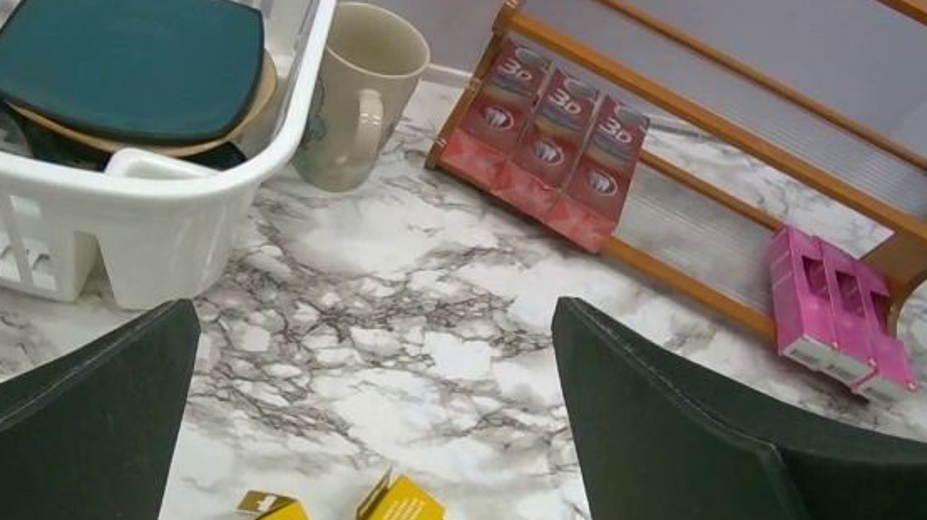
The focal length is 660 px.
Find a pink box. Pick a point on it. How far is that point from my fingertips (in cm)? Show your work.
Where the fingertips would meet: pixel (371, 313), depth ≈ 14.9 cm
Pink box: pixel (802, 310), depth ≈ 58.8 cm
Ahead = object depth - fingertip depth = 58.8 - 14.9 = 43.9 cm
Right of the fingertips ≈ 37.1 cm
Down from the fingertips ≈ 5.4 cm
Total distance = √(ahead² + right² + down²) = √(43.9² + 37.1² + 5.4²) = 57.7 cm
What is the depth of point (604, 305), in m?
0.598
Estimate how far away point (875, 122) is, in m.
0.886
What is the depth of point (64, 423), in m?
0.090
